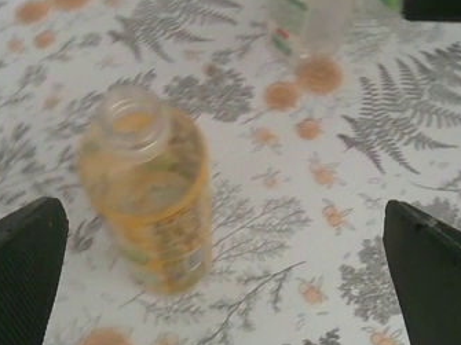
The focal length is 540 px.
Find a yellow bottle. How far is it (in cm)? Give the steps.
Location: (147, 188)
Endpoints: (86, 192), (208, 184)
Apparent size = √((208 − 86)² + (192 − 184)²) = 122 px
True size ≈ 5.7 cm
Depth = focal length × true size / apparent size = 540 × 5.7 / 122 = 25.2 cm
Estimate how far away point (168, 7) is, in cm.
51.7
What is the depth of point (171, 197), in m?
0.245
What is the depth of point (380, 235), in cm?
41.0
